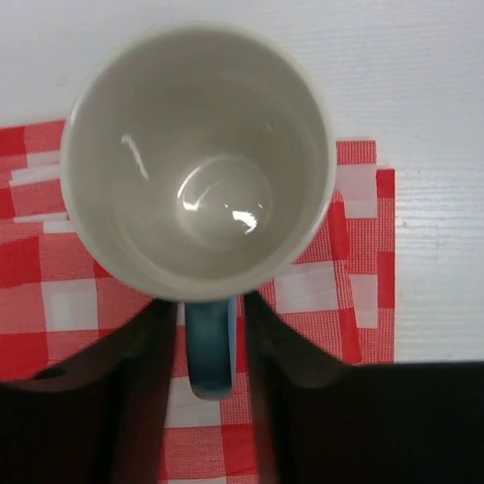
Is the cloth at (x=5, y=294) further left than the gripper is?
Yes.
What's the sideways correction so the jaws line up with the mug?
Left by 0.6cm.
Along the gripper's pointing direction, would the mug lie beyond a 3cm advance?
Yes.
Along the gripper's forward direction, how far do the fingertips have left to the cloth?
4.2cm.
